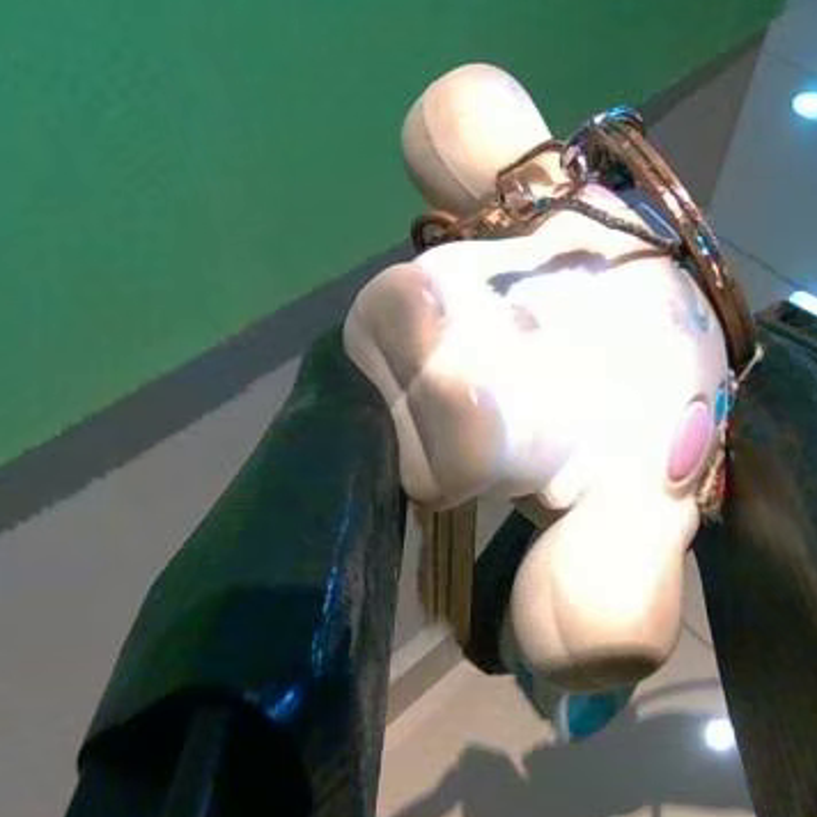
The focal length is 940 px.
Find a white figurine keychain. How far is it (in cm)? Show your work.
Location: (558, 354)
Edges: (347, 323), (723, 435)
Apparent span = sqrt((723 - 347)**2 + (435 - 323)**2) = 392 px
Physical span ~ 3.5 cm
Distance = focal length * physical span / apparent span = 940 * 3.5 / 392 = 8.4 cm
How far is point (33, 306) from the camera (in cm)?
32.0
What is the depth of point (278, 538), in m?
0.065
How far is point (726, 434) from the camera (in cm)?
8.4
